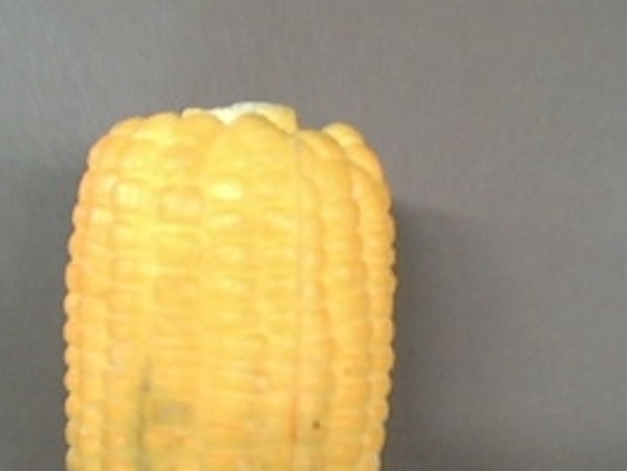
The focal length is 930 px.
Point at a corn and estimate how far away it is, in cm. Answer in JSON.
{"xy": [231, 243], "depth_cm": 12.5}
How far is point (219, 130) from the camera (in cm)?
13.1
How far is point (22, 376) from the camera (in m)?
0.189
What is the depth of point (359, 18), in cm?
18.9
